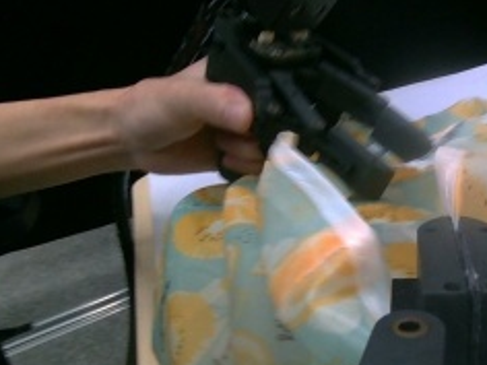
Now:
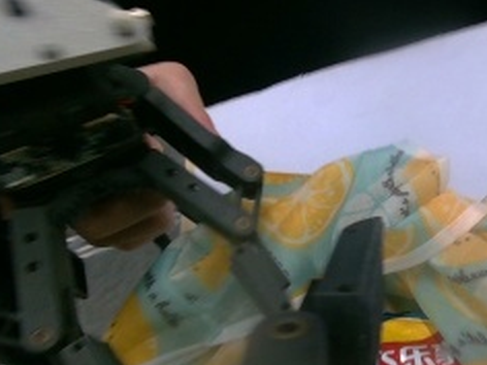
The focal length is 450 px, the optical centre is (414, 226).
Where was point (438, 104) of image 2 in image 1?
hidden
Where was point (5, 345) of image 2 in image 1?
moved
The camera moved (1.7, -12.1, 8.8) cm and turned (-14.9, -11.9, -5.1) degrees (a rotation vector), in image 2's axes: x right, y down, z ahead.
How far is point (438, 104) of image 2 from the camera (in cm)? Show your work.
Same point in image 1: hidden, so can't triangulate
Depth: about 35.2 cm
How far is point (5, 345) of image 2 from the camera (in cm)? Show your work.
Same point in image 1: it moved, so can't triangulate
Depth: about 14.0 cm
